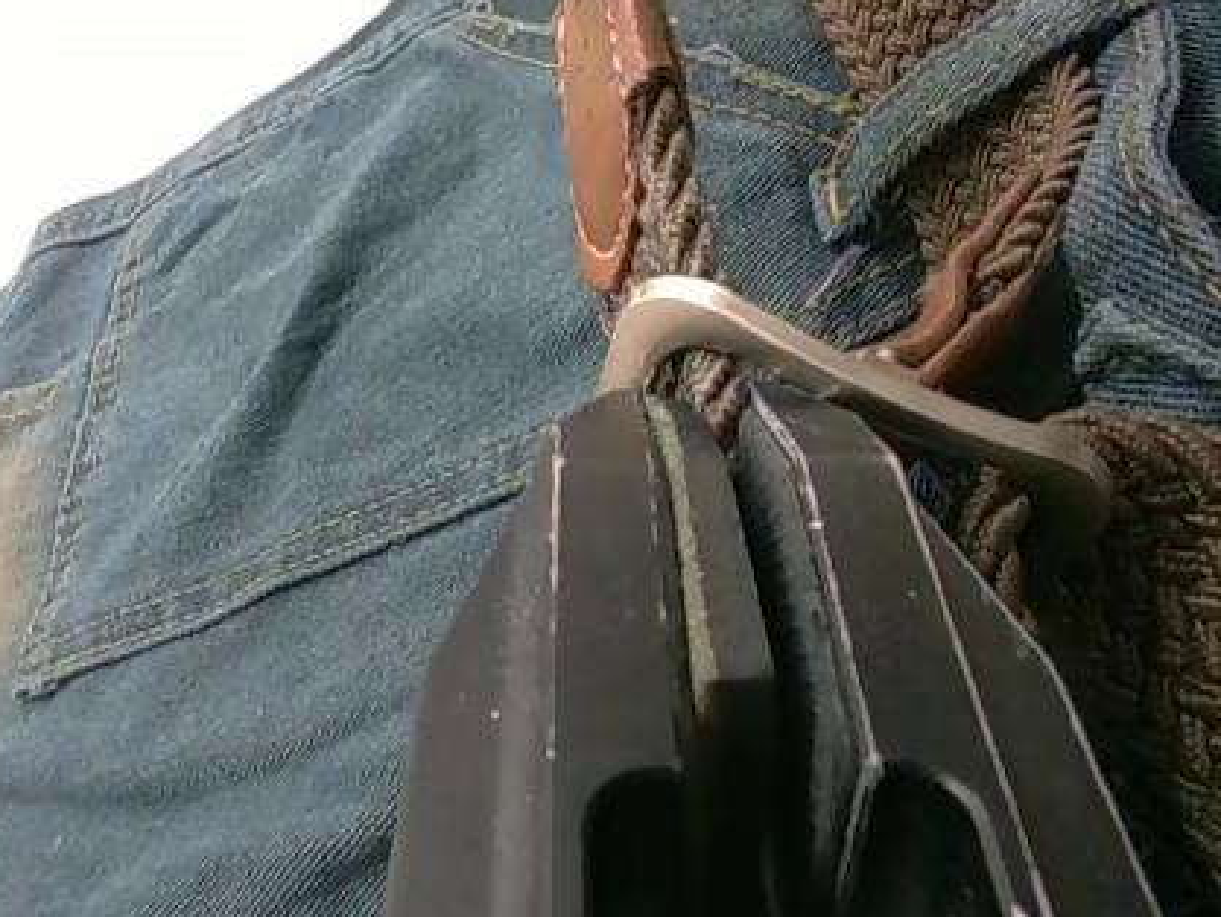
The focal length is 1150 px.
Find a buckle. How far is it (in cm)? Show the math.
Location: (854, 378)
Edge pixels: (616, 324), (1111, 483)
Size in pixels = √((1111 − 616)² + (483 − 324)²) = 520 px
Real size ≈ 4.6 cm
Depth = focal length × real size ÷ size in pixels = 1150 × 4.6 ÷ 520 = 10.2 cm
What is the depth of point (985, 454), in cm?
9.6
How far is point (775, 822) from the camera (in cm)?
6.5
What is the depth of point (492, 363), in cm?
22.5
